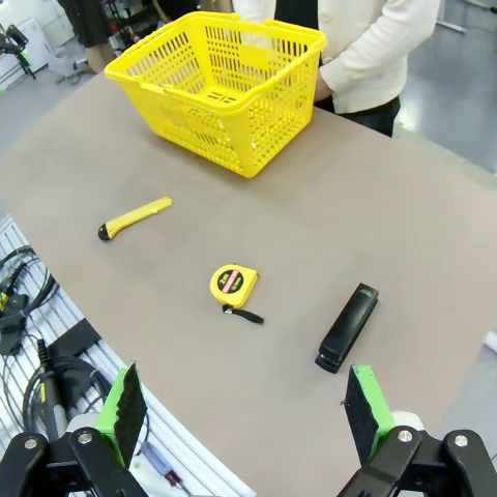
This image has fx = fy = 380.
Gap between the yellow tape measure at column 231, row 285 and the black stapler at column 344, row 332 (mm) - 98 millimetres
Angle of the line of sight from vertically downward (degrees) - 34°
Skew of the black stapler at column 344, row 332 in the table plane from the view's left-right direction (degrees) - 55°
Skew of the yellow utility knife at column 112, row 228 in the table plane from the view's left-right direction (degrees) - 30°
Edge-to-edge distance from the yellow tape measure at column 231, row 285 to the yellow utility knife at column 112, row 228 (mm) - 182 millimetres
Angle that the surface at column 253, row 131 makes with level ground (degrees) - 80°
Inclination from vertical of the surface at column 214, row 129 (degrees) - 7°
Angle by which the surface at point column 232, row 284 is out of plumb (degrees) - 89°
